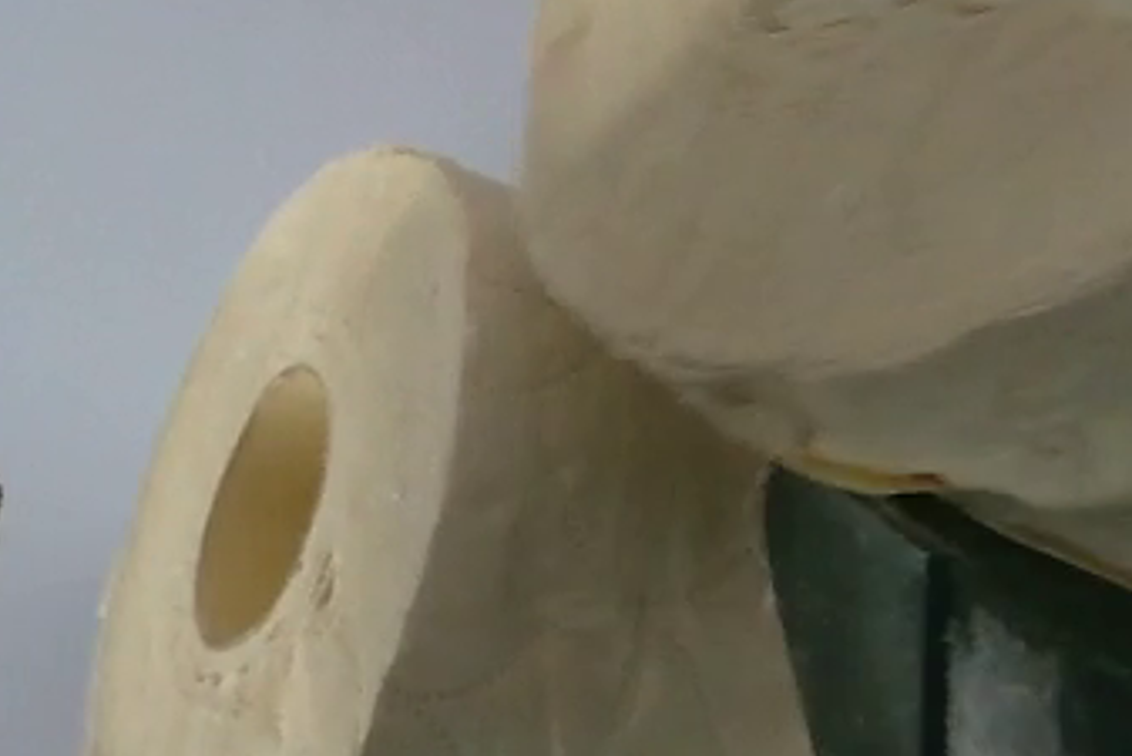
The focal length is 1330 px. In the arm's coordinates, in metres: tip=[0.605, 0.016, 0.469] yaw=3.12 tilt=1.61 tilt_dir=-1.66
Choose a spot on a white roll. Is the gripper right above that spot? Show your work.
White roll: at (448, 710)
Where the gripper would land: (404, 445)
Error right in the image ≈ -0.001 m
Error up in the image ≈ -0.030 m
Image right, in the arm's axes = (cos(yaw), sin(yaw)) = (cos(3.12), sin(3.12)) = (-1.000, 0.022)
Image up, in the arm's axes = (-sin(yaw), cos(yaw)) = (-0.022, -1.000)
Move = error right × image right + error up × image up = -0.001 × (-1.000, 0.022) + (-0.030) × (-0.022, -1.000) = (0.002, 0.030) m
Goal = tip + move = (0.605, 0.016) + (0.002, 0.030) = (0.607, 0.046) m
Distance to move = √(0.002² + 0.030²) = 0.030 m
Lined up (within 0.02 m)? 0.030 ≥ 0.02, so no
